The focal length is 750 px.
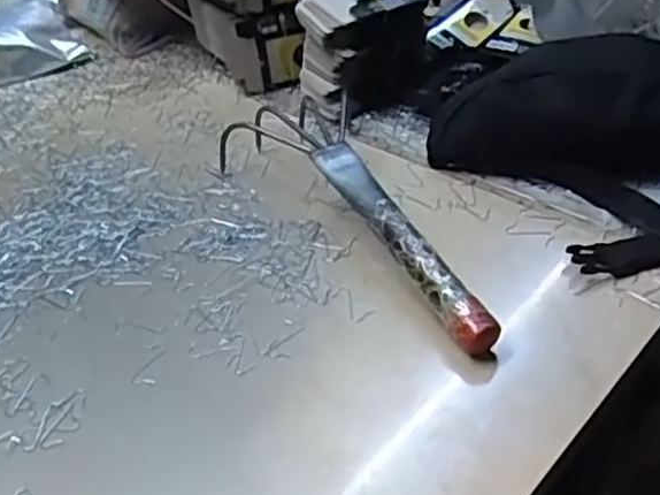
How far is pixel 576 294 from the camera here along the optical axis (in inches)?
20.04

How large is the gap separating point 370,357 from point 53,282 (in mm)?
249

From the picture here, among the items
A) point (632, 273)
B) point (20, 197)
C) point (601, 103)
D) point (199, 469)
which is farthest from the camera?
point (20, 197)

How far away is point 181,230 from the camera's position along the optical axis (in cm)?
58.8

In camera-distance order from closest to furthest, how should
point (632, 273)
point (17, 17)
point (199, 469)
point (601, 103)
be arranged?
point (199, 469), point (632, 273), point (601, 103), point (17, 17)

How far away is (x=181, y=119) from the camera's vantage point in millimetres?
726

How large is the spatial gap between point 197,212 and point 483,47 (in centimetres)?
33.8

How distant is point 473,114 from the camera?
1.968 ft

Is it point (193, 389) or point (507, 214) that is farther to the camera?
point (507, 214)

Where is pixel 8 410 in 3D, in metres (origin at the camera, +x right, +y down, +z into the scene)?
(-0.199, 0.101, 0.460)

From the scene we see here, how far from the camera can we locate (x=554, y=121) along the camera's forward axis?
58.3 cm

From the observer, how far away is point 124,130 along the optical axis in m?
0.72

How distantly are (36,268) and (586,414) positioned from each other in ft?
1.32

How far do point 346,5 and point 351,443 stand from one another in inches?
16.13

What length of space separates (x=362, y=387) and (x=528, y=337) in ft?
0.38

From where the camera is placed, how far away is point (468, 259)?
543 millimetres

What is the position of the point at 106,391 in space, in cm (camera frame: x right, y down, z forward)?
(-14.0, 9.1, 46.7)

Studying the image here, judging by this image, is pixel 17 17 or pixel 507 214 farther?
pixel 17 17

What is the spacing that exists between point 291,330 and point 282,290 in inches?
1.56

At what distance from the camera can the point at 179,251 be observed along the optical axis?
571 millimetres

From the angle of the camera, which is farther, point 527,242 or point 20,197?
point 20,197

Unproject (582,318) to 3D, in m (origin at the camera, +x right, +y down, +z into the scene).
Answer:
(0.167, 0.047, 0.492)

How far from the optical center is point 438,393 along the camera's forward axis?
45.4 centimetres
